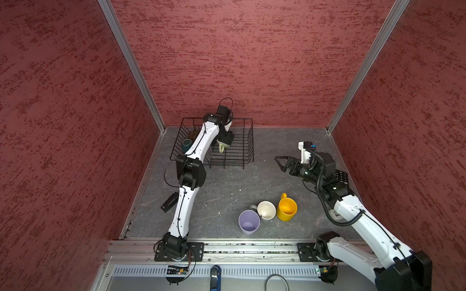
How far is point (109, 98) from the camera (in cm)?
76.6
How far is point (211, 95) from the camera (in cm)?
107.0
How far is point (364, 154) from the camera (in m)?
0.948
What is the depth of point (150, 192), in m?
0.930
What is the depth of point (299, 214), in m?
0.867
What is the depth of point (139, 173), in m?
1.007
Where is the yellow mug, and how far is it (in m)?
(287, 208), 0.864 m
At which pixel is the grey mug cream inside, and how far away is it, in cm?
(267, 209), 85.9 cm
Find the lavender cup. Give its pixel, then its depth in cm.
(249, 221), 83.1 cm
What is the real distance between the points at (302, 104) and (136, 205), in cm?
112.5
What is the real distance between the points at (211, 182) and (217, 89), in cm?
53.7
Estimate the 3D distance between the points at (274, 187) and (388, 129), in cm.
59.5
